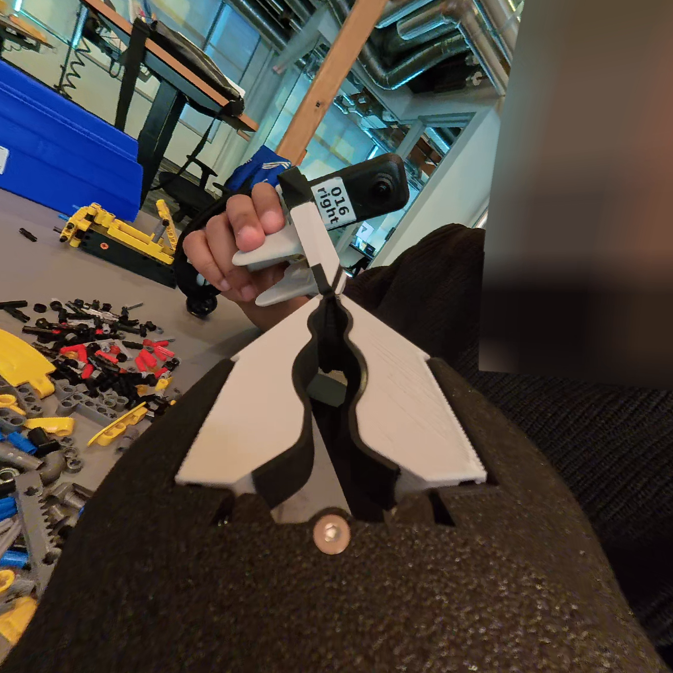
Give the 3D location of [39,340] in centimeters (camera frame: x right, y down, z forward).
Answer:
(-21.0, 0.3, 22.4)

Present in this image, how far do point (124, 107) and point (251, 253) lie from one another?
1607 millimetres

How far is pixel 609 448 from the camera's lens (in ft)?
0.73

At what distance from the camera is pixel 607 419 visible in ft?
0.75

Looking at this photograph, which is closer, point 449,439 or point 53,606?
point 53,606

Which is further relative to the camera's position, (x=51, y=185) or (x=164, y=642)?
(x=51, y=185)

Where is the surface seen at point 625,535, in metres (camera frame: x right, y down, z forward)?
(0.182, 0.125, 0.208)

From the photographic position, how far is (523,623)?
0.04 meters

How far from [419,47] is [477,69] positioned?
0.69 m

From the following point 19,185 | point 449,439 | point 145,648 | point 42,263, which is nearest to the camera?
point 145,648

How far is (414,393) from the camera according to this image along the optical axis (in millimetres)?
84

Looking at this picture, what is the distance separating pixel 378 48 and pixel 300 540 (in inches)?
183.01

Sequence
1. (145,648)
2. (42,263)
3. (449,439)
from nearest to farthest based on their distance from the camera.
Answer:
(145,648) → (449,439) → (42,263)

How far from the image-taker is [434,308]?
0.35 m

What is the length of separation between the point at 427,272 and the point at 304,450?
34.0cm

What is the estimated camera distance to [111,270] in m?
0.36

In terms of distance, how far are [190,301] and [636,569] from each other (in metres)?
0.44

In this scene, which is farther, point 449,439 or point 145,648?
point 449,439

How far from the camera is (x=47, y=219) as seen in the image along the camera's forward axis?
14.30 inches

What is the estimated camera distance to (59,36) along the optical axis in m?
4.47

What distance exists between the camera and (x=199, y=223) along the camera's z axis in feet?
0.88

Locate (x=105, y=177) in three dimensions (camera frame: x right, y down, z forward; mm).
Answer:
(-286, -197, 389)
